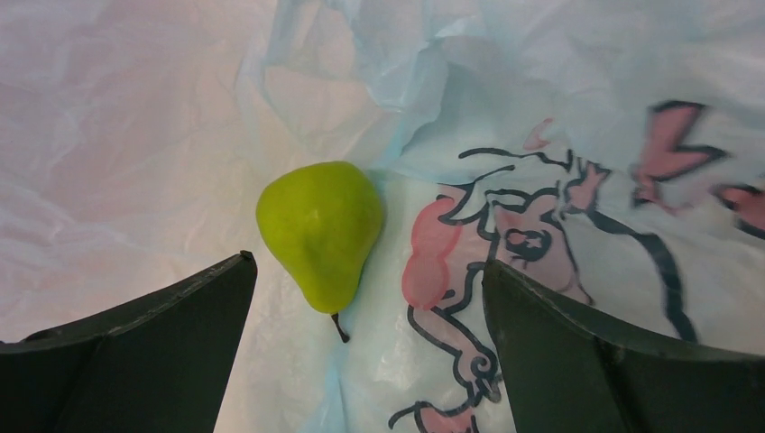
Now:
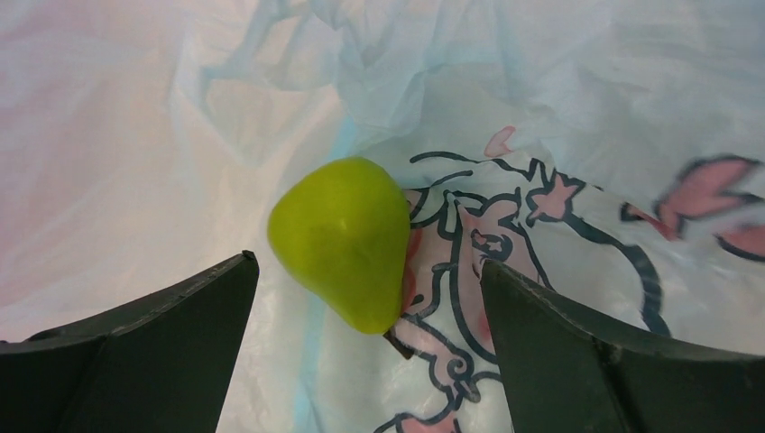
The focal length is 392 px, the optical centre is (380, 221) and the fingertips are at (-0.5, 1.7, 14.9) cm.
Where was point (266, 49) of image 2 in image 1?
[296, 34]
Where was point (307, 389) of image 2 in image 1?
[337, 366]
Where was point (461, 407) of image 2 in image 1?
[480, 404]
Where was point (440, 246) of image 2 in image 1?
[477, 244]
